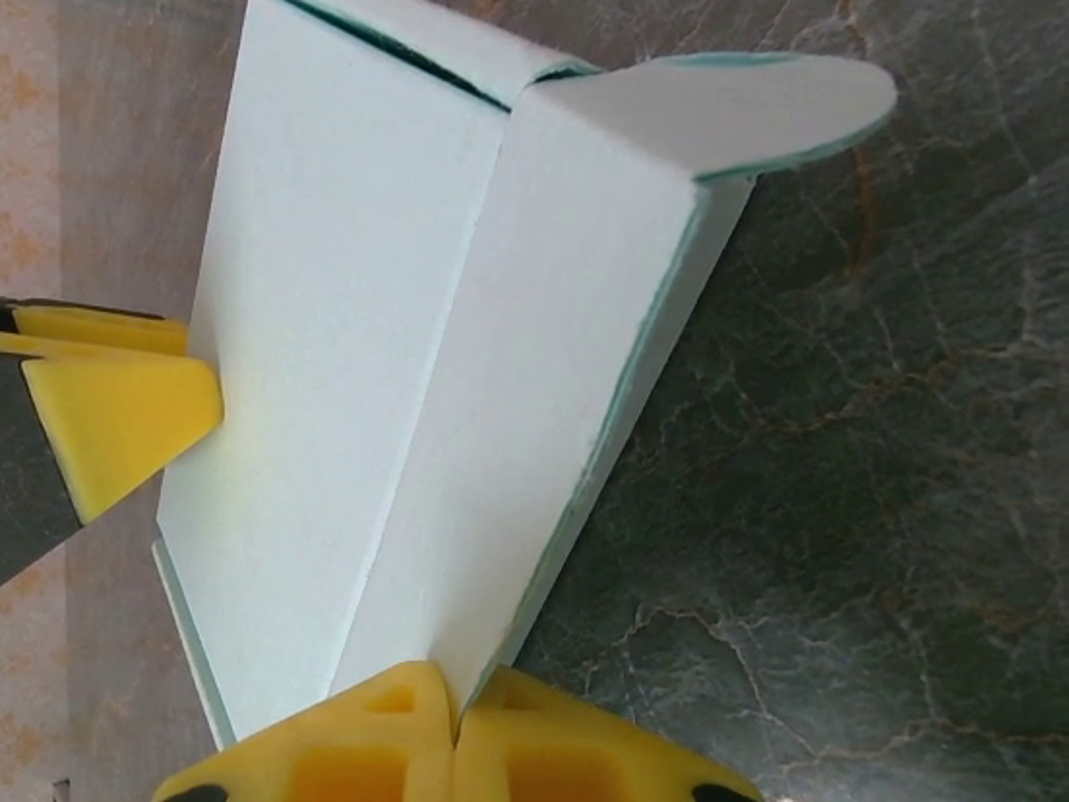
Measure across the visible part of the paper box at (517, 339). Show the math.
Actual size ≈ 7.1 cm
Edge pixels: (453, 691), (569, 58)
Size in the image = √((569 - 453)² + (691 - 58)²) = 644 px
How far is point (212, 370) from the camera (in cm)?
17.1
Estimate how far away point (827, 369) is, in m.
0.099
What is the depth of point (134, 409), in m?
0.159
